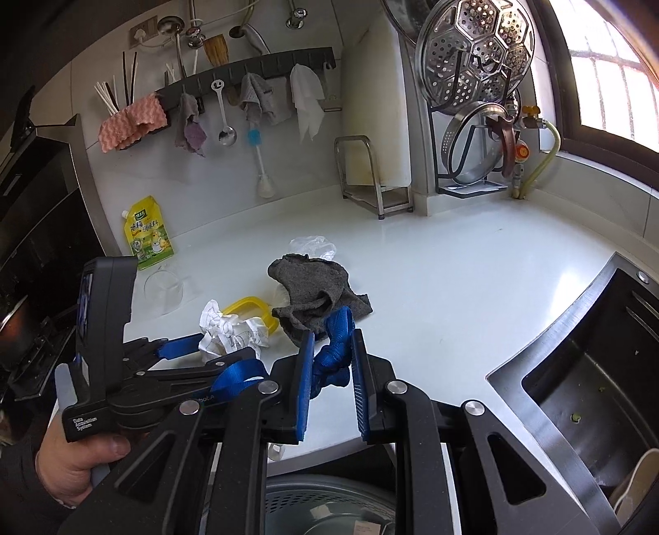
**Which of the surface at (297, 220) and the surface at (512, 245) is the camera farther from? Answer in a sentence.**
When the surface at (297, 220) and the surface at (512, 245) are compared by camera distance, the farther is the surface at (297, 220).

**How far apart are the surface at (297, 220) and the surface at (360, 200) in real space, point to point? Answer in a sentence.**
Measured in 3D, the distance from the surface at (297, 220) to the surface at (360, 200) is 152 mm.

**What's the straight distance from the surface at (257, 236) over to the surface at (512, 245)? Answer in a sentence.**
distance from the surface at (257, 236) to the surface at (512, 245) is roughly 506 mm

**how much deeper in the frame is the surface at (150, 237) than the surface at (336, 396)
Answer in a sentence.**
Along the optical axis, the surface at (150, 237) lies beyond the surface at (336, 396) by 348 mm.

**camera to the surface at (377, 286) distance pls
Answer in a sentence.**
From where the picture was taken, the surface at (377, 286) is about 308 mm away.

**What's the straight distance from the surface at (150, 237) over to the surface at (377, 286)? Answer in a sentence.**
The vector from the surface at (150, 237) to the surface at (377, 286) has a length of 594 mm.

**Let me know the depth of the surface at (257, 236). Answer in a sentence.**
As far as I can tell, the surface at (257, 236) is 547 mm from the camera.

